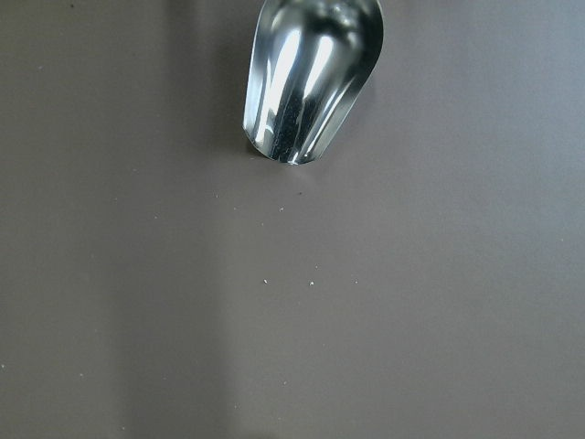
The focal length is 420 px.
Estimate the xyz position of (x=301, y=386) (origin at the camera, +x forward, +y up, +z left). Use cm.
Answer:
(36.1, -14.4, -0.6)

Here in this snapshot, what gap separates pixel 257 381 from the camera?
360mm

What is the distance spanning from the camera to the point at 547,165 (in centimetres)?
36.9

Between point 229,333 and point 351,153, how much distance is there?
185mm

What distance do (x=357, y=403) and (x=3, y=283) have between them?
1.036 ft

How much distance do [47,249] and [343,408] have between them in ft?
0.932

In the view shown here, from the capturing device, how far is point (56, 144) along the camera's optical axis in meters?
0.353

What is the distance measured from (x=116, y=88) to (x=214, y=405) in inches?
11.04

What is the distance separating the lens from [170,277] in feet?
1.171

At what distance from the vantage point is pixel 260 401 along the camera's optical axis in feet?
1.181

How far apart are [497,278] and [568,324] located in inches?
2.97

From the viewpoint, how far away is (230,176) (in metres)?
0.359

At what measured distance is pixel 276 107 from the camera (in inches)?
13.32

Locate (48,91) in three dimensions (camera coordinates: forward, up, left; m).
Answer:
(0.353, 0.106, 0.205)

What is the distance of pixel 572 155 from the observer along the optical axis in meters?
0.370

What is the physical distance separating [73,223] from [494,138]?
1.204ft

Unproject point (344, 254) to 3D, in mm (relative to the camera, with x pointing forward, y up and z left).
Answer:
(363, -31, -43)

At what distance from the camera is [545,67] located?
0.369 m
